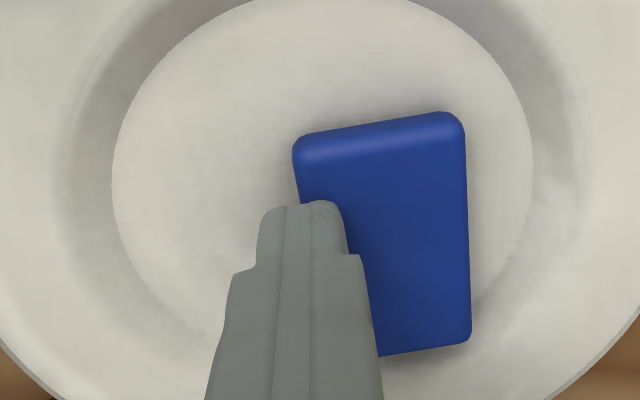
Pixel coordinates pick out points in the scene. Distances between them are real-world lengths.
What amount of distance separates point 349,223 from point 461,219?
3.0 cm

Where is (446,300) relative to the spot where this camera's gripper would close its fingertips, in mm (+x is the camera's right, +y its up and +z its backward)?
(40, -16, -12)

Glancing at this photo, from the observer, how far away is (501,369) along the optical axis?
0.184 metres

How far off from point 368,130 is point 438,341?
71 millimetres

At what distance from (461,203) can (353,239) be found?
0.099ft

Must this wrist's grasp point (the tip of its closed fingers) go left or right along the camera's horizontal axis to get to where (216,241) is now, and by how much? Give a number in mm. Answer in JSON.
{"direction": "left", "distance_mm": 27}

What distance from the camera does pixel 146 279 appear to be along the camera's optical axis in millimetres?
171

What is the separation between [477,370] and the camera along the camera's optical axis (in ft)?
0.605

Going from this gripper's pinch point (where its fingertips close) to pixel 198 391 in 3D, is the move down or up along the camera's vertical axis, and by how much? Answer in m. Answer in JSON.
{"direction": "down", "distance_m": 0.047}

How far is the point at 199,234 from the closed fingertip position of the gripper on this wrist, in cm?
3.4

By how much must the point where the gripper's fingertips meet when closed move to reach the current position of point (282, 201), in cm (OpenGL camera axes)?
(-0.8, 1.3, -0.9)

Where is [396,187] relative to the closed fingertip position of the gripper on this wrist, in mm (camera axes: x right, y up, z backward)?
(23, 16, 6)

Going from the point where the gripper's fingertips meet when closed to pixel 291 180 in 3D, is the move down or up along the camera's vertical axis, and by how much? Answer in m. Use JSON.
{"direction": "up", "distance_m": 0.019}

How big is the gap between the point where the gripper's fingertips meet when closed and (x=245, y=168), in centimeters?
2.8

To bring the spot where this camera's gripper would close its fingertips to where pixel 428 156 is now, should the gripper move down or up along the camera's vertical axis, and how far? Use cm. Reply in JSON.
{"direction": "up", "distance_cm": 2.4}

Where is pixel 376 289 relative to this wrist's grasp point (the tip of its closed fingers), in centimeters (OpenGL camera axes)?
(1.9, -1.2, -0.9)

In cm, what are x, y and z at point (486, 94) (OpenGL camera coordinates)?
(4.4, 2.8, -15.1)

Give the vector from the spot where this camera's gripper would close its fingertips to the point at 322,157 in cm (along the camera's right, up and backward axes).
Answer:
(0.4, 2.4, 1.1)

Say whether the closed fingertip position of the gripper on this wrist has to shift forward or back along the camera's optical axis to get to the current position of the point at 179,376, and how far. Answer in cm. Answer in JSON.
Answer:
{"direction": "forward", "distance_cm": 2.5}

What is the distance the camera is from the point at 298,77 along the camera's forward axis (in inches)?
5.73
